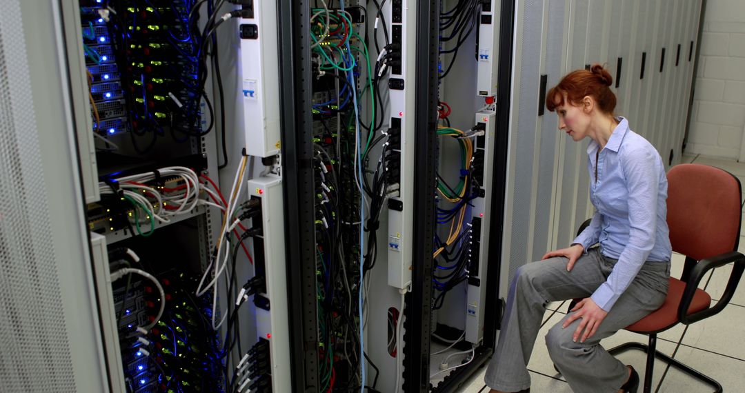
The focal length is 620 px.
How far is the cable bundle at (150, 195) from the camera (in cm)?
174.7
